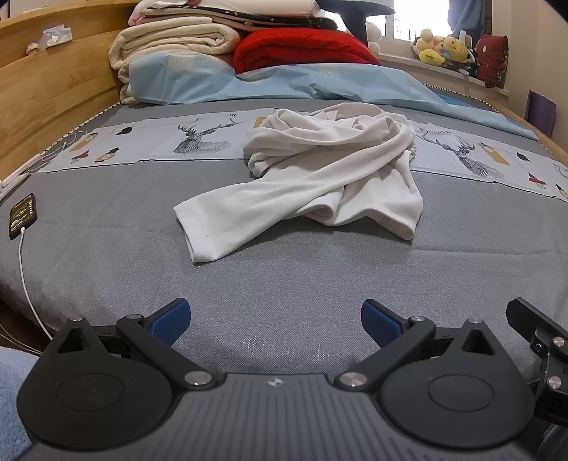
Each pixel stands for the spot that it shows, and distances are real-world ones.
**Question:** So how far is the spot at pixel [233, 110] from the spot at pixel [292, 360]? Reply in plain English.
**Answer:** The spot at pixel [233, 110] and the spot at pixel [292, 360] sit about 709 mm from each other.

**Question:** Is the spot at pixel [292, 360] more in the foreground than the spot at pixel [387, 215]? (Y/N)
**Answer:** Y

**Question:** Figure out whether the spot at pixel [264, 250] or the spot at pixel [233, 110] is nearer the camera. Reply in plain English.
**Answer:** Checking the spot at pixel [233, 110] against the spot at pixel [264, 250], the one with less depth is the spot at pixel [264, 250].

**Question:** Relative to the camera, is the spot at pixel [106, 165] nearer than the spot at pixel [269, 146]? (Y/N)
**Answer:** N

